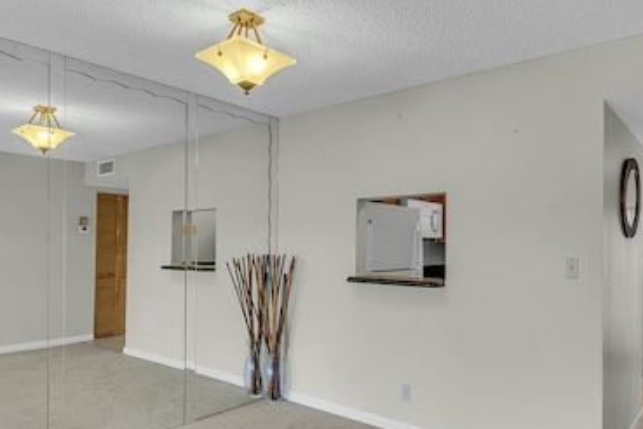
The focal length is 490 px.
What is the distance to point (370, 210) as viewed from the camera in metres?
3.68

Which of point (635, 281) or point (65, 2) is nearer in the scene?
point (65, 2)

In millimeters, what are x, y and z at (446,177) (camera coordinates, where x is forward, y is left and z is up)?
(3110, -814, 234)

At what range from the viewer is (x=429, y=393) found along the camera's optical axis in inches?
122

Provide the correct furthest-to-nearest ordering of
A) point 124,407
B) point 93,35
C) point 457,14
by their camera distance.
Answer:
1. point 124,407
2. point 93,35
3. point 457,14

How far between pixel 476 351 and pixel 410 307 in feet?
1.78

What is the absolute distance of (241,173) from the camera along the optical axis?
13.3 feet

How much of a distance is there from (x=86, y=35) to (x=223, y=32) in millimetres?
727

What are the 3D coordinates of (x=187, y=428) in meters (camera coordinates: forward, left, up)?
(3.43, 0.91, -1.48)

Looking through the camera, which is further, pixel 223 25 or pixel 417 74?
pixel 417 74

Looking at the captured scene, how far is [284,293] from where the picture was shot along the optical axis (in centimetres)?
400

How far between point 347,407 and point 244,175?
197cm

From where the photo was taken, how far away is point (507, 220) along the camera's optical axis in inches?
110

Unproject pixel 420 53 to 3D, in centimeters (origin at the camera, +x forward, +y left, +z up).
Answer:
(278, -57, 89)

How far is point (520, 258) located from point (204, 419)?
2.49 meters

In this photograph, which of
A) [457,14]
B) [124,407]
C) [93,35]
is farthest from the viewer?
[124,407]

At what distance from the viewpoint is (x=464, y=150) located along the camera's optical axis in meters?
3.04

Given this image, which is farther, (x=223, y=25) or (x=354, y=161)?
(x=354, y=161)

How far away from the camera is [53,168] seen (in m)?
3.07

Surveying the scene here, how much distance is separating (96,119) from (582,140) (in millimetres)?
2869

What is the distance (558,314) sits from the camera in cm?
256

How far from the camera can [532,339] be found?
2.65m

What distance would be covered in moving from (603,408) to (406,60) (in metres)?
2.21
